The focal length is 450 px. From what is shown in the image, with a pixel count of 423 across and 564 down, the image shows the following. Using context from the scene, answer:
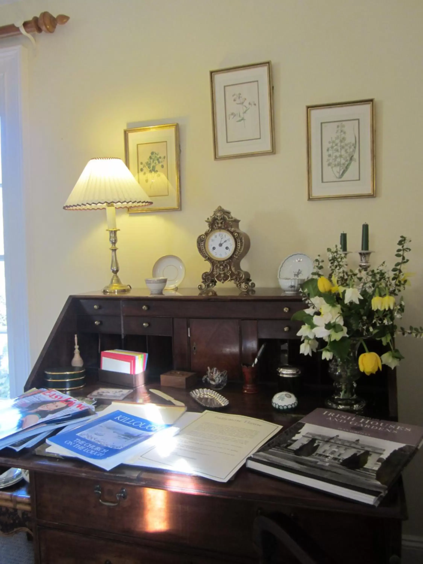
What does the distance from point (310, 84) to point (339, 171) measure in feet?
1.16

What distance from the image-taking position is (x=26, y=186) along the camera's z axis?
6.88 ft

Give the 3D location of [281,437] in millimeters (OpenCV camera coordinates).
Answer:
(167, 371, 1077)

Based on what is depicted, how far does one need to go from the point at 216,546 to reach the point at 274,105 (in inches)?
59.1

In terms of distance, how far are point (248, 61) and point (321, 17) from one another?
30 centimetres

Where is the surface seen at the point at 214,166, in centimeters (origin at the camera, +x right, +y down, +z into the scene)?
(1, -48, 185)

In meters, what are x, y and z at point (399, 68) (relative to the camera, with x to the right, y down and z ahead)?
(0.67, -0.76, 1.60)

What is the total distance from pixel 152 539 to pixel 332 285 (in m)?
0.81

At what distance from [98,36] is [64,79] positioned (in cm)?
24

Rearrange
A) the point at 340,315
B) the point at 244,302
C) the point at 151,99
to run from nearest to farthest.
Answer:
the point at 340,315 < the point at 244,302 < the point at 151,99

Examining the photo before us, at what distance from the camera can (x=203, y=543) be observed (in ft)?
3.32

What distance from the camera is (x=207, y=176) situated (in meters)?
1.86

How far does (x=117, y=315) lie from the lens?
1685 mm

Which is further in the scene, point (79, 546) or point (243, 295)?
point (243, 295)

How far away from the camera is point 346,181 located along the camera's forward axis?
1681 millimetres

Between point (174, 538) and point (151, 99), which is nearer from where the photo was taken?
point (174, 538)

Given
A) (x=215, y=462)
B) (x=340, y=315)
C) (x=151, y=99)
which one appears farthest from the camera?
(x=151, y=99)

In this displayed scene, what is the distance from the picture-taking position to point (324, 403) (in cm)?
136

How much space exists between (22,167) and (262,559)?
6.25 feet

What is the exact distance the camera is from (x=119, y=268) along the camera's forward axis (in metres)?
1.98

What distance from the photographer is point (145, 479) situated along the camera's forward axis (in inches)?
38.4

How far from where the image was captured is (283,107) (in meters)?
1.75

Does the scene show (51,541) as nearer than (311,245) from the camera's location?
Yes
